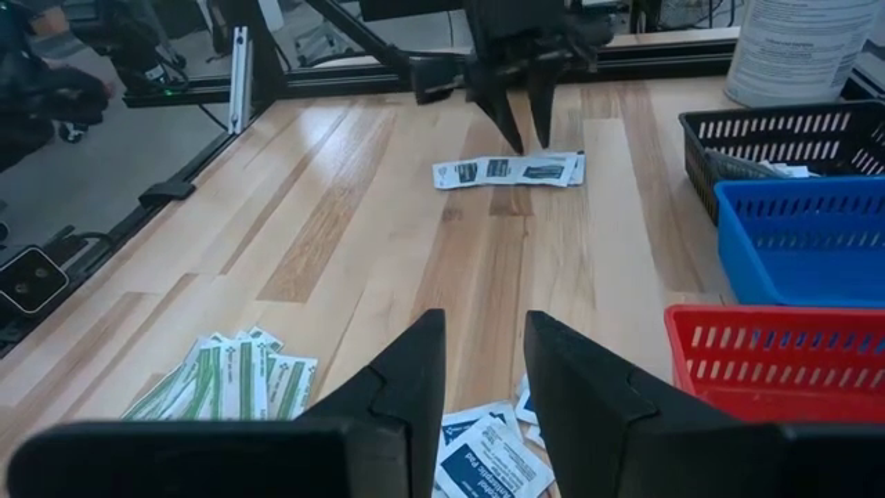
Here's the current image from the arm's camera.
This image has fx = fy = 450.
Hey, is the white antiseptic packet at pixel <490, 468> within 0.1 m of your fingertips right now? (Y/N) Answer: N
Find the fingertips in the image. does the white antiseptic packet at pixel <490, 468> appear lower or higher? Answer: lower
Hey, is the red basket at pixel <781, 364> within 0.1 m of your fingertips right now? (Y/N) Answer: N
